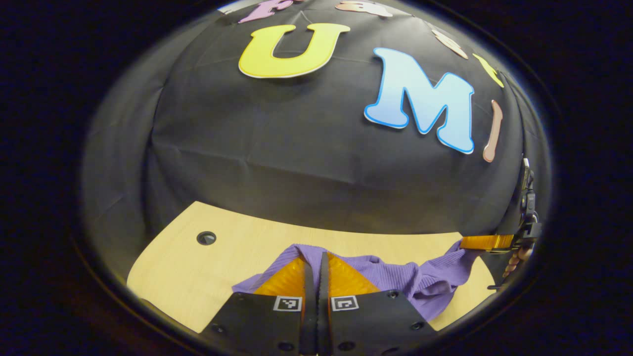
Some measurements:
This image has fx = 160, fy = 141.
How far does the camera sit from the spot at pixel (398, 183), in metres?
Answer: 0.42 m
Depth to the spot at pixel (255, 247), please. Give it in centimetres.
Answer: 36 cm
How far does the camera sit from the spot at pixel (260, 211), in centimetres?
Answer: 50 cm
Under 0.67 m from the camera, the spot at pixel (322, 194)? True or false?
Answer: True
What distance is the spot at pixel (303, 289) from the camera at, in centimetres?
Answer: 8 cm
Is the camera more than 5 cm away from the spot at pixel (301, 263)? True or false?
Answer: True
